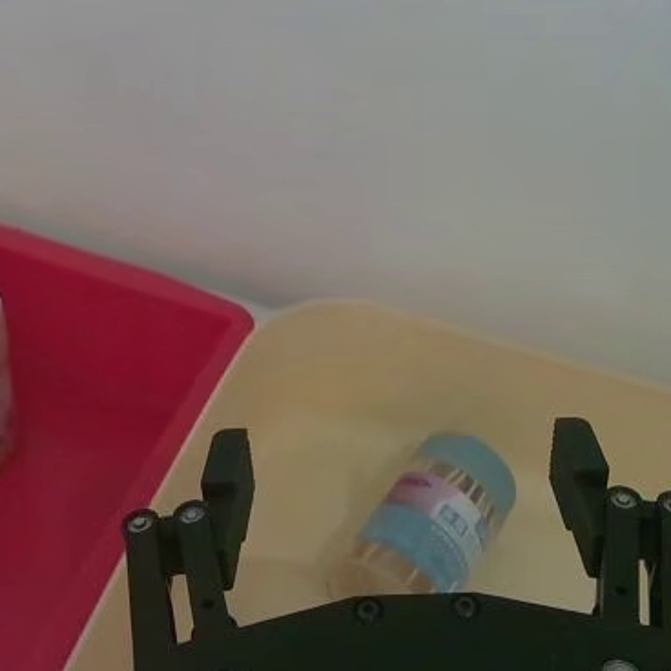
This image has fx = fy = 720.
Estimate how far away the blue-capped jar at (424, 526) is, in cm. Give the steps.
Real size ≈ 4.7 cm
Opposite edges: (380, 499), (478, 560)
Apparent size = √((478 − 380)² + (560 − 499)²) = 115 px
Distance = focal length × real size ÷ apparent size = 720 × 4.7 ÷ 115 = 29.4 cm
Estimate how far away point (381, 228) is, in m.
0.404
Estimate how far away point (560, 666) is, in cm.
10.0
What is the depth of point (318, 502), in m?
0.337
